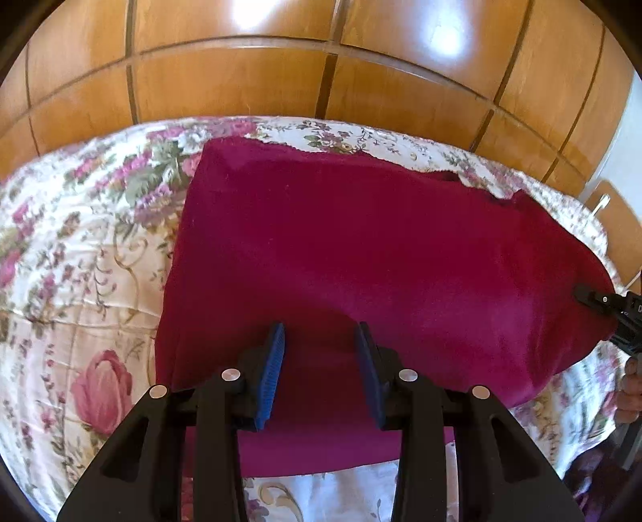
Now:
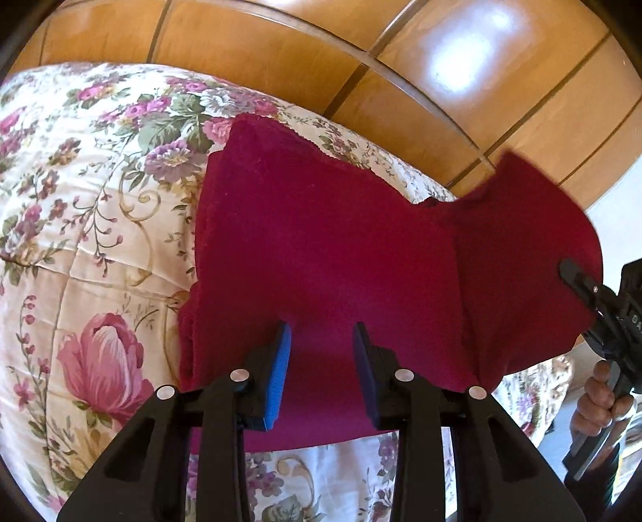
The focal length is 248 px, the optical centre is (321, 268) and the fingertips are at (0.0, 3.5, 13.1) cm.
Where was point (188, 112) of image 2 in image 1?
[168, 158]
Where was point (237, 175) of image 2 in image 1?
[206, 199]
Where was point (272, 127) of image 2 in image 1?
[236, 144]
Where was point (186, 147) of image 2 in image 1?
[168, 190]
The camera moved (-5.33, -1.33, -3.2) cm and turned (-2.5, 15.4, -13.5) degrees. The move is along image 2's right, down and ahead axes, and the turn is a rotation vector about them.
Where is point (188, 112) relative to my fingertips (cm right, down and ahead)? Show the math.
Same point in image 1: (168, 158)
Lens distortion: noticeable, but triangulation still works here
With the camera's turn undone = (168, 158) rotated by (2.5, -15.4, 13.5) degrees = (92, 67)
Disparity in x = 92 − 188 = -96 px
Pixels from centre = 92 − 321 = -229 px
Depth = (focal length × move right − pixels from centre × move ahead) ÷ disparity = (248 × (-5.33) − (-229) × (-3.2)) ÷ (-96) = (-1321.84 − 732.8) ÷ (-96) = -2054.64 ÷ (-96) = 21.4 cm
Right of the camera ≈ -15.4 cm
Down from the camera ≈ -18.1 cm
Offset = (right, down, depth) − fingertips = (-15.4, -18.1, 21.4) − (0.0, 3.5, 13.1) = (-15.4, -21.6, 8.3) cm
Would closing now pinch that exact spot? no
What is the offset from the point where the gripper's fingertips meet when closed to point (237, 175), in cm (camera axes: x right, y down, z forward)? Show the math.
Same point in image 1: (206, 199)
Lens distortion: too large to triangulate
Depth by eye ≈ 15.5 cm
Right of the camera ≈ -5.8 cm
Down from the camera ≈ -6.4 cm
Offset = (right, down, depth) − fingertips = (-5.8, -6.4, 15.5) − (0.0, 3.5, 13.1) = (-5.8, -9.9, 2.4) cm
Would closing now pinch that exact spot? no
